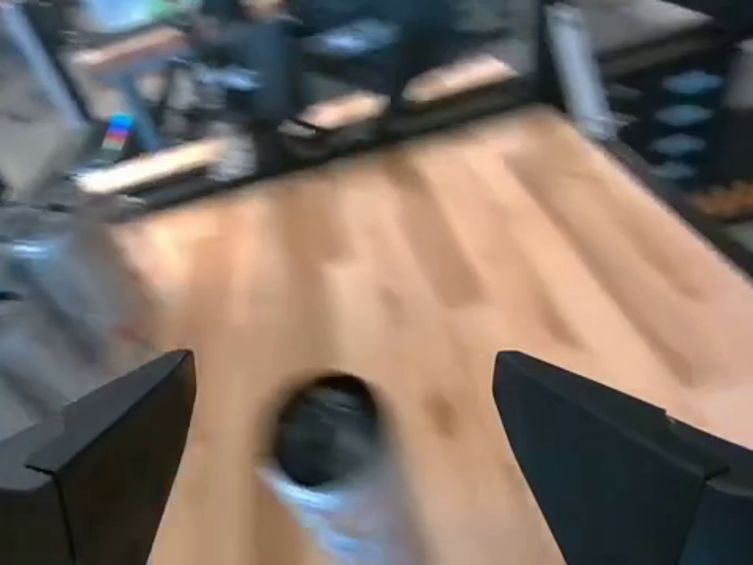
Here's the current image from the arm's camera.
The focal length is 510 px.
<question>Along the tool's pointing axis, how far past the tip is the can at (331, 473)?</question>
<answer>2.6 inches</answer>
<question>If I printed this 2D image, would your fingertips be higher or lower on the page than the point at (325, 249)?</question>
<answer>lower</answer>
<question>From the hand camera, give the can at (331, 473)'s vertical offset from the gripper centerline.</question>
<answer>down by 3.2 inches</answer>
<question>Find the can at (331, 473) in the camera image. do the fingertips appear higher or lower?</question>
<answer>higher</answer>
